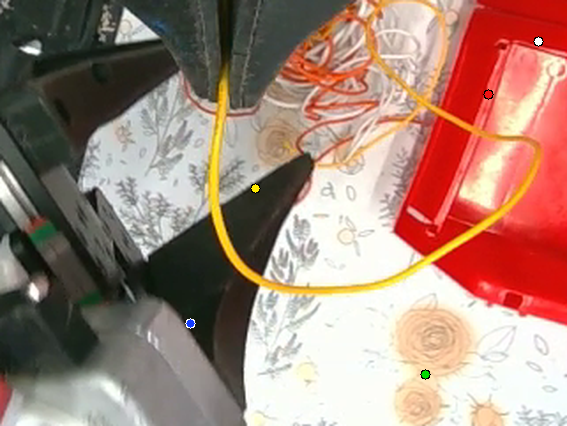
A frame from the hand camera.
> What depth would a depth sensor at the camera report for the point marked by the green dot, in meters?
0.416
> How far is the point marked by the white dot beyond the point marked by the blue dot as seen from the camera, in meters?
0.082
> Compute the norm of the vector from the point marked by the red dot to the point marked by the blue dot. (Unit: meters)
0.188
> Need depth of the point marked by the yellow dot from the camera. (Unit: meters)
0.282
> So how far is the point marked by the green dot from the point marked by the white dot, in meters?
0.203
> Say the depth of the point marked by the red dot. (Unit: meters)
0.328
